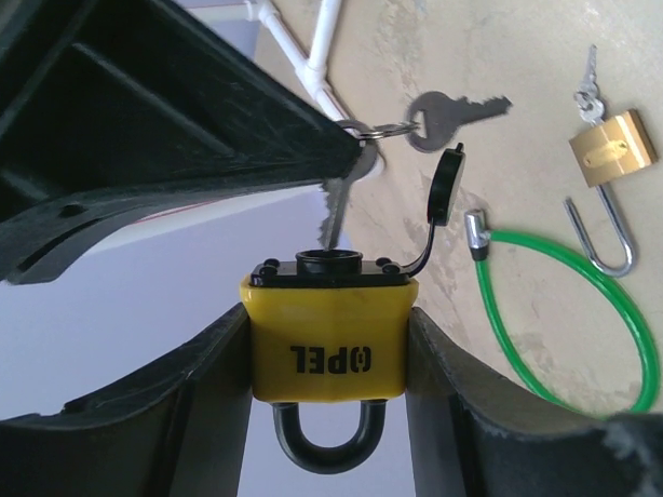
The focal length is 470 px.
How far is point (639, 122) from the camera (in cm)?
35.1
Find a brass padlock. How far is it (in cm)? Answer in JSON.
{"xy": [613, 150], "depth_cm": 36.3}
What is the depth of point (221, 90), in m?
0.130
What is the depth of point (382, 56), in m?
0.597
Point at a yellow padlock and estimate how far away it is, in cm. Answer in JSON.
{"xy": [327, 303], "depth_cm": 12.2}
